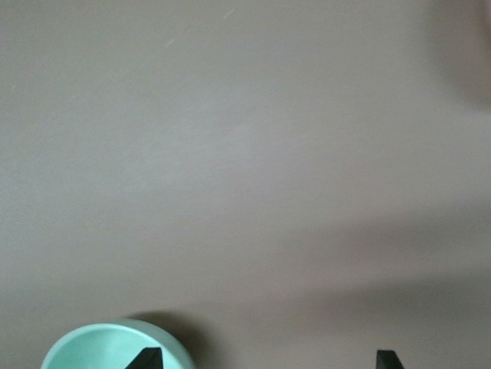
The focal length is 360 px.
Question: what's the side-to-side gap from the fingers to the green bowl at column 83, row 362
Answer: Approximately 0.185 meters left.

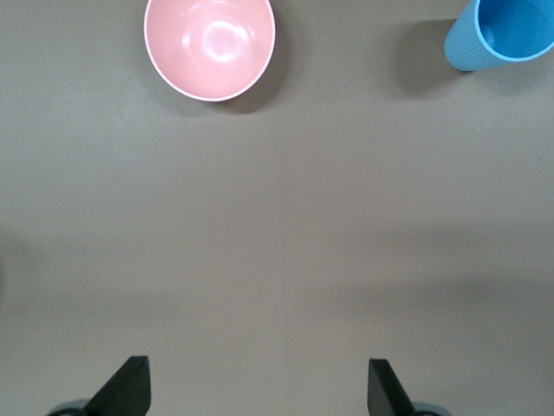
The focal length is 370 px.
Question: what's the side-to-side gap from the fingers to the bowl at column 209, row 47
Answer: Approximately 0.076 meters left.

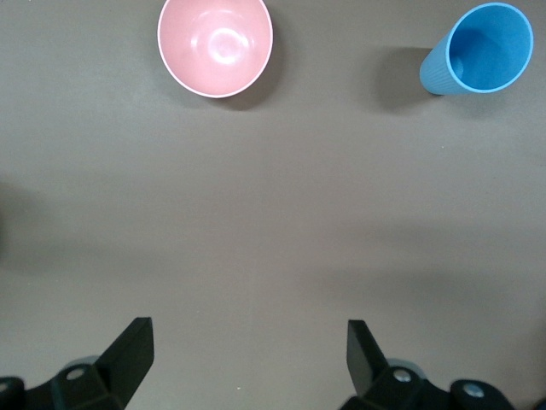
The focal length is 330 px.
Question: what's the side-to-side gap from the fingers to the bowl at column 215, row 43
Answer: Approximately 0.064 meters left.

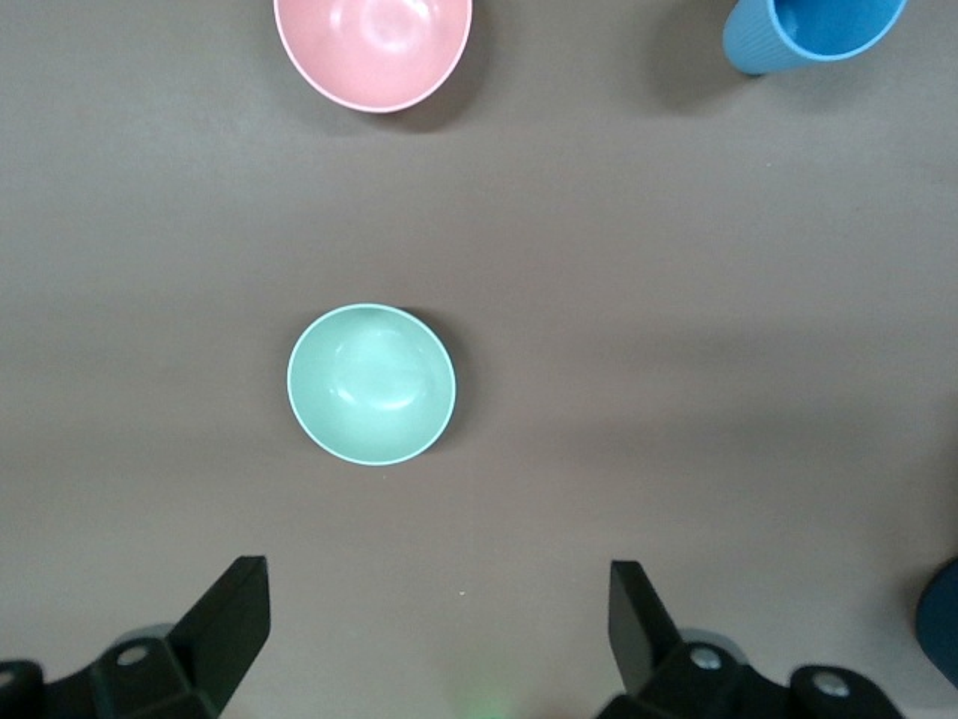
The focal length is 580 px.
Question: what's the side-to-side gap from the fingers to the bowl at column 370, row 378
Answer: Approximately 0.085 meters left.

